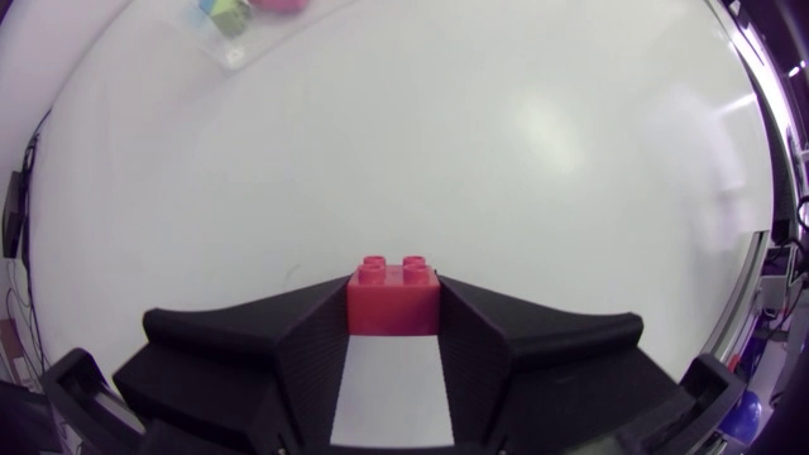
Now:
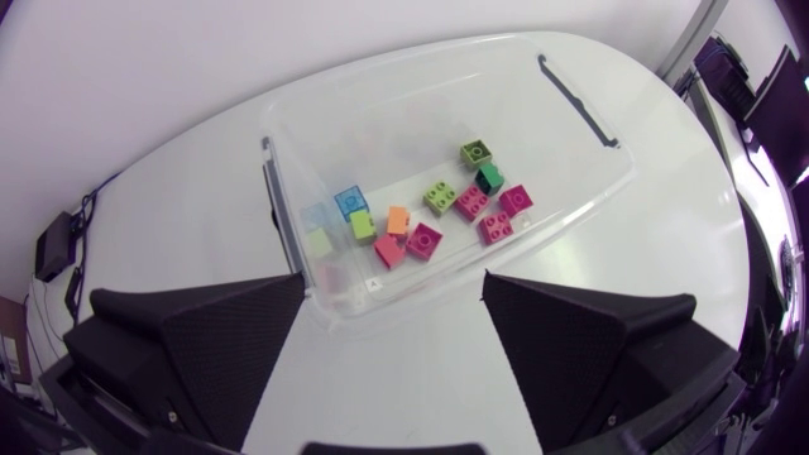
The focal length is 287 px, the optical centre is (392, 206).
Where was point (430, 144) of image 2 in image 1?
out of view
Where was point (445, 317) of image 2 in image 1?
[324, 62]
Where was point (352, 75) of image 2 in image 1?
out of view
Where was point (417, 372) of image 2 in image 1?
[285, 151]
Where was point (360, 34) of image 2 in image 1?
out of view
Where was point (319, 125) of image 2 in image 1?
out of view
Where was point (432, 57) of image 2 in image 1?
out of view
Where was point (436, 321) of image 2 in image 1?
[311, 70]
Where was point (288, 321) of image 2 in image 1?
on the gripper
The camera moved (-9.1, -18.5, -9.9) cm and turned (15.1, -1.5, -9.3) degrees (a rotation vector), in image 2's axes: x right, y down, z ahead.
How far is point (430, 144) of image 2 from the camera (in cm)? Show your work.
Match in image 1: out of view, so can't triangulate
Depth ≈ 33.5 cm
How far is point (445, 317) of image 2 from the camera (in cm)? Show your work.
Match in image 1: (324, 62)
Lens distortion: too large to triangulate
Depth ≈ 30.5 cm
